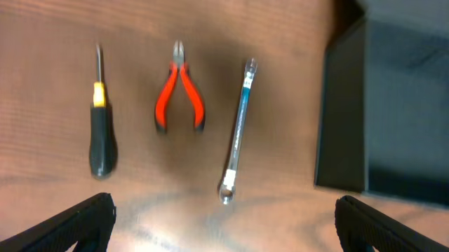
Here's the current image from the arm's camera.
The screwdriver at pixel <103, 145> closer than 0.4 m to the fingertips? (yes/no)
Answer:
Yes.
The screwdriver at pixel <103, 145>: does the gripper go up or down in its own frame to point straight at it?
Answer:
Down.
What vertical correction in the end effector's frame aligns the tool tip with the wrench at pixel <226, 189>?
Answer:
Down 0.100 m.
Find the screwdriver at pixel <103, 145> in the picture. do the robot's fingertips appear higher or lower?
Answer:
Lower.
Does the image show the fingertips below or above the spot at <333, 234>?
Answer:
Above.
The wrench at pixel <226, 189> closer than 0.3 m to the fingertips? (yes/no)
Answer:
Yes.
